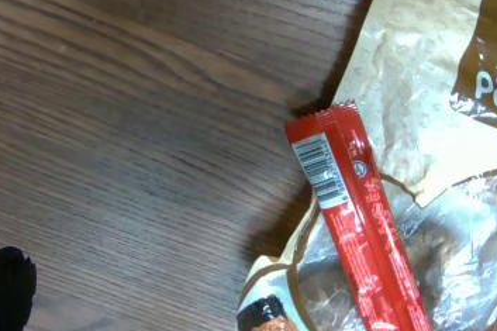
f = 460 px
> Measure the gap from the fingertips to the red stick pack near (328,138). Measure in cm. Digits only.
11.2
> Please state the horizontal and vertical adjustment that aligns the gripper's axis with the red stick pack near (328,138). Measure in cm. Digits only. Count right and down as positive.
(2.8, 2.7)
